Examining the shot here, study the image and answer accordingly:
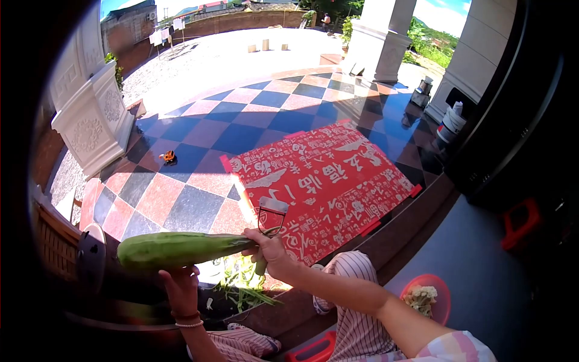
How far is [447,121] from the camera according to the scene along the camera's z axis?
64.40 inches

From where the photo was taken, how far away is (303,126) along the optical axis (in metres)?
1.40

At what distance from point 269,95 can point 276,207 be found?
5.333ft

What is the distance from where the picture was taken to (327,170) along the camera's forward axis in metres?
1.15

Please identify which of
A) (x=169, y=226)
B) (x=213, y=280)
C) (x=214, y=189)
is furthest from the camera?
(x=214, y=189)

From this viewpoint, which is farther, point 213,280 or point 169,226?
point 169,226

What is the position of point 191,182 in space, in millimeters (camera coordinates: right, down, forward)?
(-722, -1, 943)

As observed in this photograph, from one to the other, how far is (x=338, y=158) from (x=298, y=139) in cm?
31.1

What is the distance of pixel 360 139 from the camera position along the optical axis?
1421mm

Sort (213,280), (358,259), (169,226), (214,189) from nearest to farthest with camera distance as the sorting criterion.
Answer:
1. (358,259)
2. (213,280)
3. (169,226)
4. (214,189)

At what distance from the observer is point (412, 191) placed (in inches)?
46.18

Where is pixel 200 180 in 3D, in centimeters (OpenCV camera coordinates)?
(-67.0, -1.5, 96.4)

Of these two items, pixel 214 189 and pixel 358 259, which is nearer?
pixel 358 259

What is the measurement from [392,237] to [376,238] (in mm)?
90

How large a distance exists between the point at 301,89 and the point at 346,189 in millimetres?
1343

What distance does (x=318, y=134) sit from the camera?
1.36 m

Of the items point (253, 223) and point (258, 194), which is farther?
point (258, 194)

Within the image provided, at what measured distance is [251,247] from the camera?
33.8 centimetres

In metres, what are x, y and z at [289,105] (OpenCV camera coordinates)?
(-0.207, -0.709, 1.576)

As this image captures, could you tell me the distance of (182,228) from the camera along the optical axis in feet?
2.51

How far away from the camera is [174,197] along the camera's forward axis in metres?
0.86

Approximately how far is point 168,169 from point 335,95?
5.693 feet

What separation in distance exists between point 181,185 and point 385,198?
4.116 ft
